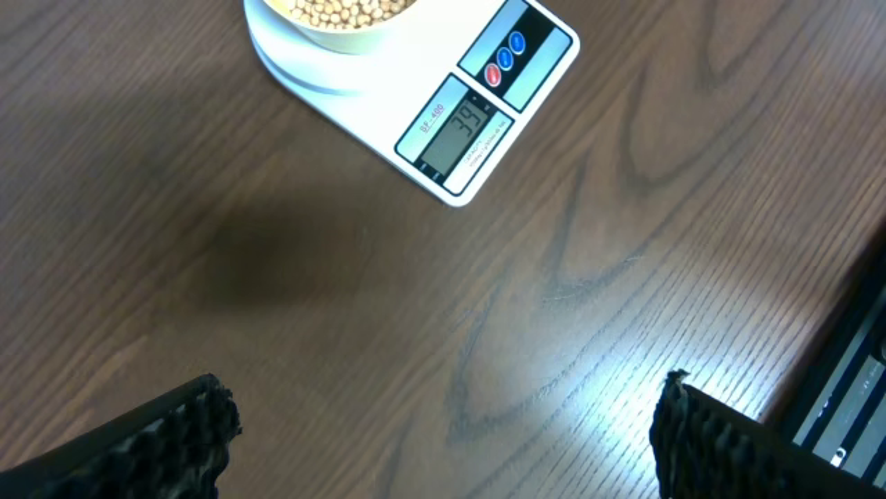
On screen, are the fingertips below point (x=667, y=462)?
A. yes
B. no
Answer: B
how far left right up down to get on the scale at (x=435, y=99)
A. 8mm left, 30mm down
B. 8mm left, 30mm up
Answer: B
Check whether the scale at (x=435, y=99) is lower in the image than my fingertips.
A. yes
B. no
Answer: B
